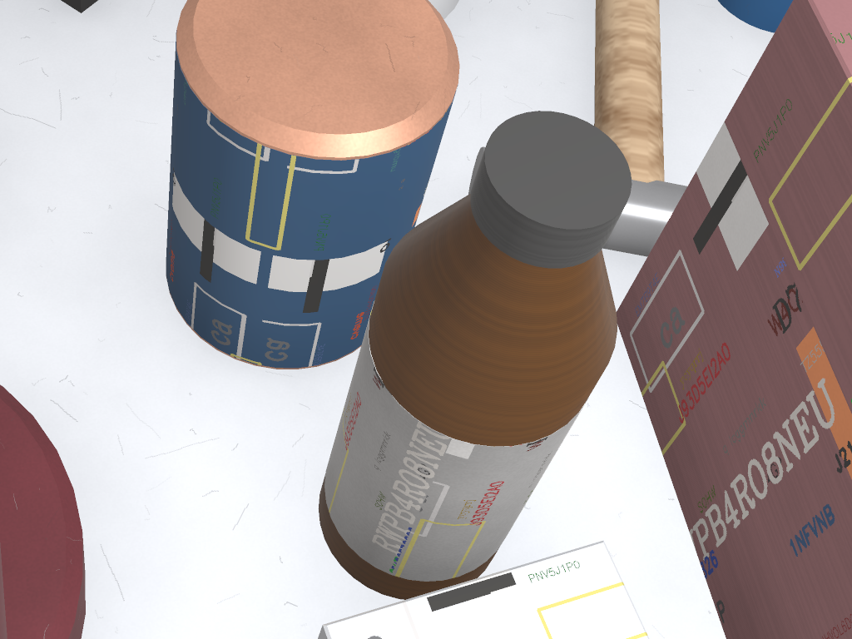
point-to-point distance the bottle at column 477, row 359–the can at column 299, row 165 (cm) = 8
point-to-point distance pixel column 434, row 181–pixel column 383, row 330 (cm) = 18
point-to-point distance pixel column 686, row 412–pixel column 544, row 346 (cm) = 14
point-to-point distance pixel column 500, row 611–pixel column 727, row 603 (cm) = 8
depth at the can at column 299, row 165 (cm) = 32
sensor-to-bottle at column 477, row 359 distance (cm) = 27
